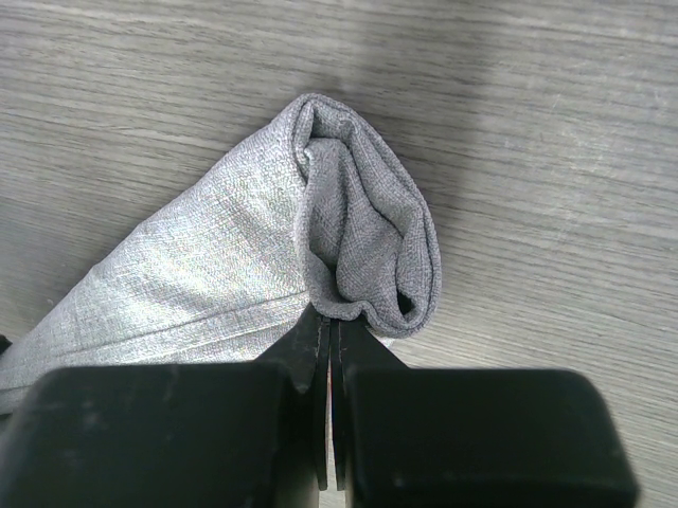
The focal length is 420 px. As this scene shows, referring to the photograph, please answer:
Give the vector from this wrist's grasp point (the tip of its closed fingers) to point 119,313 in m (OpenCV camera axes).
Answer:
(-0.088, 0.007, 0.020)

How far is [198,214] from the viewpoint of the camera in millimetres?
142

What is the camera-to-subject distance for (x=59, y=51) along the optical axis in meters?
0.133

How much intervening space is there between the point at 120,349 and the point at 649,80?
0.203 meters

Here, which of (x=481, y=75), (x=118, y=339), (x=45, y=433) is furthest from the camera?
(x=118, y=339)

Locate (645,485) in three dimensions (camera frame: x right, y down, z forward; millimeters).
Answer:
(127, 96, 171)

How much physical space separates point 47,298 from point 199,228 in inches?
5.33

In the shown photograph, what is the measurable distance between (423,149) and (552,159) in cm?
3.4

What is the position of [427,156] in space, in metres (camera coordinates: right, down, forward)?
(0.025, -0.028, 0.119)

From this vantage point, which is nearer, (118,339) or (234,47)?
(234,47)

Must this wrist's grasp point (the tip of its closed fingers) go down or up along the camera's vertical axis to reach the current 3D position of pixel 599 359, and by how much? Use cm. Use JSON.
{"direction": "down", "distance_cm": 1.9}

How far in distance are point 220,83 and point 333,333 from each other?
8.2 cm

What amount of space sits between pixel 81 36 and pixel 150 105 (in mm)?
28

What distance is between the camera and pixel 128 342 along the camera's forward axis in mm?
176

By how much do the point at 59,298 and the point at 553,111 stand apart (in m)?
0.238

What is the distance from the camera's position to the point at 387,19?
0.102m

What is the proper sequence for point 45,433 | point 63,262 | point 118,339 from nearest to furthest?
point 45,433 → point 118,339 → point 63,262

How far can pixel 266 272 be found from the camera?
5.88 inches

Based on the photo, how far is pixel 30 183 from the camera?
17.2cm

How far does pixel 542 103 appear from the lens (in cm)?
10.3

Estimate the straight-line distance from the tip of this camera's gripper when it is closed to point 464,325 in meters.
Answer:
0.048

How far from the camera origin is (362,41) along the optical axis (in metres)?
0.107

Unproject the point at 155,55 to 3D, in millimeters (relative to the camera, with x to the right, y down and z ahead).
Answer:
(-56, -60, 125)

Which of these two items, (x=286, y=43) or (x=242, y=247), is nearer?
(x=286, y=43)

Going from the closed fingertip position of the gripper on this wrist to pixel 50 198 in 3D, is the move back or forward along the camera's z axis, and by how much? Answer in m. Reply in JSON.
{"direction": "forward", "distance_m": 0.024}

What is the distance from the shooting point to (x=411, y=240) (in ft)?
0.403
